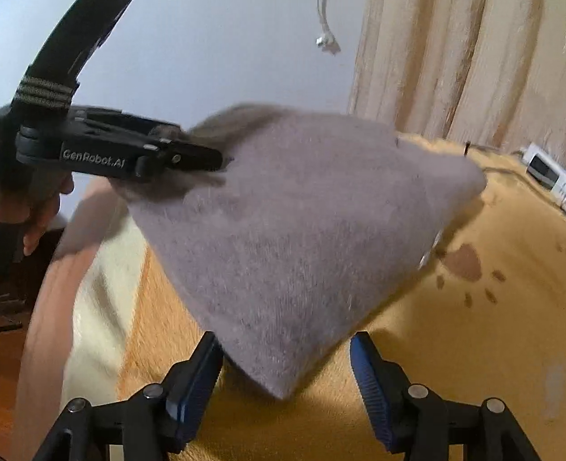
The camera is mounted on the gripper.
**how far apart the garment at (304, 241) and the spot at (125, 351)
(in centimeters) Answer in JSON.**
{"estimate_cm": 10.9}

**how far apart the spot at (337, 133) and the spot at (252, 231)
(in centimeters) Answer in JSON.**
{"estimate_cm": 10.4}

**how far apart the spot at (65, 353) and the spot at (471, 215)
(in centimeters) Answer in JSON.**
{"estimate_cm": 33.3}

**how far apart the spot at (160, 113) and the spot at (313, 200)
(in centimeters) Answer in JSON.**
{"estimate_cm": 89.3}

